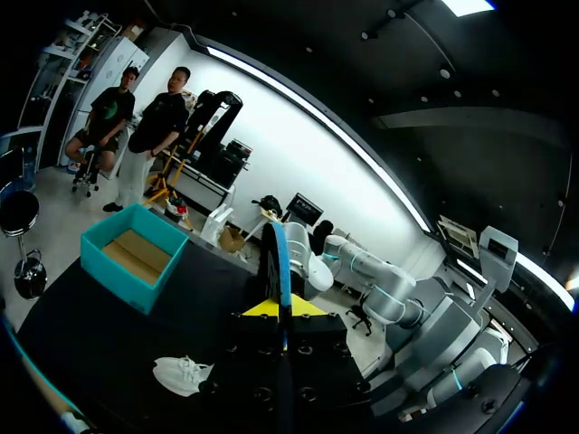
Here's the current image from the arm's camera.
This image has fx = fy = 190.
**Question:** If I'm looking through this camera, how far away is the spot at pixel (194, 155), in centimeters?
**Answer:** 215.2 cm

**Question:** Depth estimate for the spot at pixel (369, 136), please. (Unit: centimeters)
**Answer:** 281.1 cm

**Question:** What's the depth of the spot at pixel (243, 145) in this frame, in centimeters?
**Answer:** 270.1 cm

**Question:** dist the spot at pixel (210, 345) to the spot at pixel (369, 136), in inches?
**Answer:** 133.7 in

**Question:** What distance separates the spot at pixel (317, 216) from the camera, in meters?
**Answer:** 3.386 m

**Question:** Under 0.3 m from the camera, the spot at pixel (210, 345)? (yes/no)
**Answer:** No

